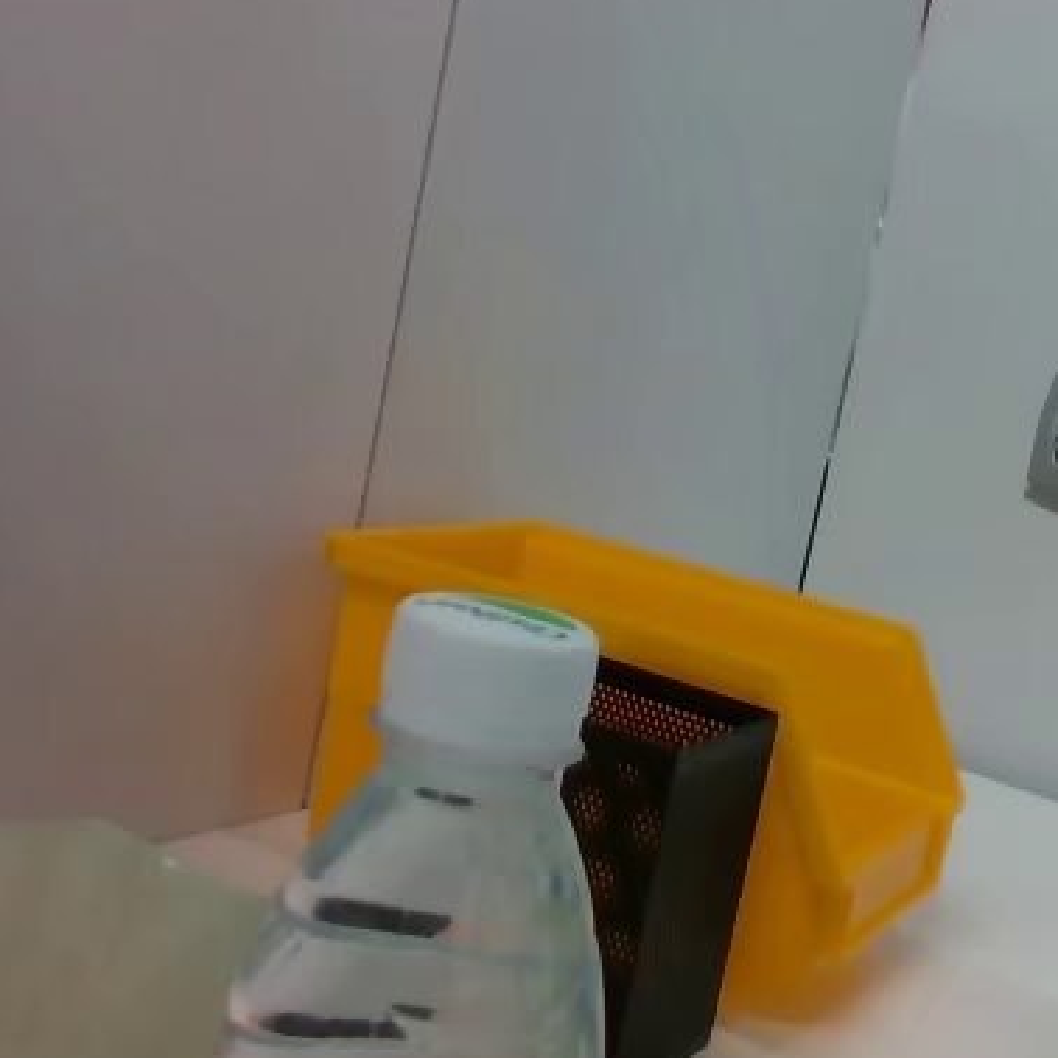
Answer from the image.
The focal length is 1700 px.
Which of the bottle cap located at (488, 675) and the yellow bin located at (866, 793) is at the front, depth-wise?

The bottle cap

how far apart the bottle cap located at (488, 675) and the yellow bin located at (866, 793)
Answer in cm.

Approximately 44.8 centimeters

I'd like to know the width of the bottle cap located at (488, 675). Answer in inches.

Approximately 1.2 inches

